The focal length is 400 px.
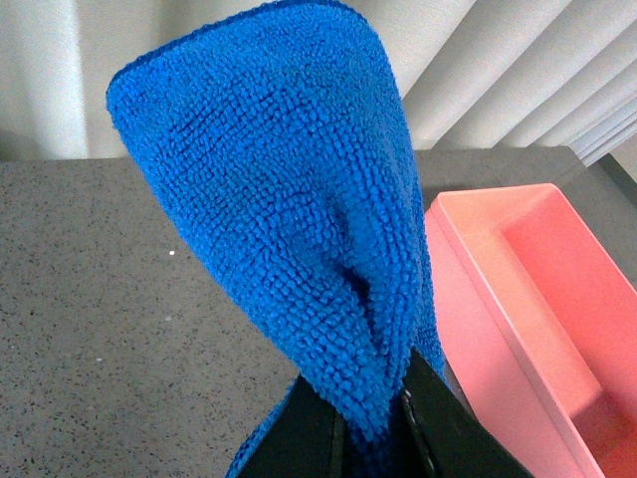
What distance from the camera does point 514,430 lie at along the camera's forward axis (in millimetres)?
366

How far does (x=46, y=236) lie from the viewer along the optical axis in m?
0.33

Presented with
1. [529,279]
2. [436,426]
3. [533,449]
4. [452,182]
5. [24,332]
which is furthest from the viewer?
[452,182]

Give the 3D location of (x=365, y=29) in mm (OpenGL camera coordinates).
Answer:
(14, 63, -115)

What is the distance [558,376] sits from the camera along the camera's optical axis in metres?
0.49

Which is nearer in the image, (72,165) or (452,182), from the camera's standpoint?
(72,165)

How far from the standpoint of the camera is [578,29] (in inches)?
20.26

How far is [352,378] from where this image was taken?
0.223 feet

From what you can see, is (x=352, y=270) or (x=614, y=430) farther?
(x=614, y=430)

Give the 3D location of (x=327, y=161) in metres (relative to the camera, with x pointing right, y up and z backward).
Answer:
(0.002, 0.018, -0.085)

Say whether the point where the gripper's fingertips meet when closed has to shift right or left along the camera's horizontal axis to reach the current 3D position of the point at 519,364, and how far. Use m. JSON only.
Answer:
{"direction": "right", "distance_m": 0.171}

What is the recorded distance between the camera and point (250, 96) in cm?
9.2

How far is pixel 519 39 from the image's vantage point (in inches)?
18.68

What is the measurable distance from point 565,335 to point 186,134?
1.960ft

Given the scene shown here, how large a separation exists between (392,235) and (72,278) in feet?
1.07

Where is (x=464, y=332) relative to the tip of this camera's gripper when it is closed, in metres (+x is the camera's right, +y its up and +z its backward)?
(0.139, -0.067, -0.299)

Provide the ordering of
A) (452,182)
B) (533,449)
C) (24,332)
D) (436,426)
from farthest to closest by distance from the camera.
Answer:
(452,182)
(533,449)
(24,332)
(436,426)

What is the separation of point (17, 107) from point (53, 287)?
176 mm

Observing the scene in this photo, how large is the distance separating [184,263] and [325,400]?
1.070ft

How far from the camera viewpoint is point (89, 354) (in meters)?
0.30

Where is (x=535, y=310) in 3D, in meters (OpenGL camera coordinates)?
(0.297, -0.089, -0.539)

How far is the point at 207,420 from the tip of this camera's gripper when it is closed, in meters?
0.25

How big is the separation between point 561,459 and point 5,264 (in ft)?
1.57

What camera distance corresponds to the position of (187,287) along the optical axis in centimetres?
35.8

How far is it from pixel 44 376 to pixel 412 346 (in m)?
0.30

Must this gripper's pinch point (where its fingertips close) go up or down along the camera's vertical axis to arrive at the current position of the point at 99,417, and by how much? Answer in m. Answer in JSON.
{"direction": "down", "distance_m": 0.101}

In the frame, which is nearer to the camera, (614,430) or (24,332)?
(24,332)
